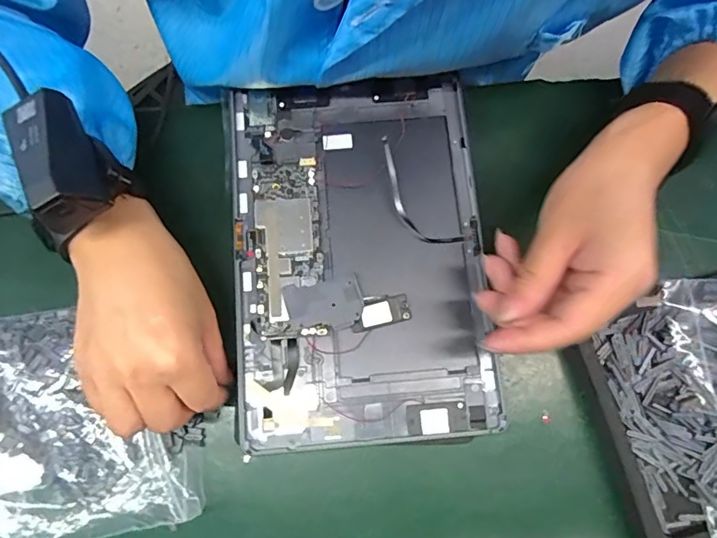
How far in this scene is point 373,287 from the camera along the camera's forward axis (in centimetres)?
33.9

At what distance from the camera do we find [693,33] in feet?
0.995

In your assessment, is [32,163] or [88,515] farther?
[88,515]

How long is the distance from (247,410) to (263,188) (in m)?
0.148

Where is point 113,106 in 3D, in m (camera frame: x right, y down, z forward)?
(-0.159, -0.105, 0.318)

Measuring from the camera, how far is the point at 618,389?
319mm

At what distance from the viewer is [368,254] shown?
0.344 meters

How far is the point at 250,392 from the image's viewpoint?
31.1 cm

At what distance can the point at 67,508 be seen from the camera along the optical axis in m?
0.317

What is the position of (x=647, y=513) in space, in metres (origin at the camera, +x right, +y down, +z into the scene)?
(0.181, 0.153, 0.307)

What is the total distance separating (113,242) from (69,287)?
11.6cm

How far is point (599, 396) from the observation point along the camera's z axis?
1.057ft

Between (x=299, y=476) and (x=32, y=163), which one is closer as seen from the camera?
(x=32, y=163)

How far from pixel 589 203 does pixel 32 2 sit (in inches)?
13.92

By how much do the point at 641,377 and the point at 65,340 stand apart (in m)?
0.387

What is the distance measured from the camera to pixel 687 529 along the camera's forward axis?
0.305 metres

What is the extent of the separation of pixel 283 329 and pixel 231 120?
6.12 inches

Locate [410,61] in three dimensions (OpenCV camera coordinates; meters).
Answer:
(0.032, -0.129, 0.306)

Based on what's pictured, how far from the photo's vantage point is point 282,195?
1.113 ft

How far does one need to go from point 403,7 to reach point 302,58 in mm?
84

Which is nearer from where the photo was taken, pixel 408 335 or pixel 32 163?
pixel 32 163
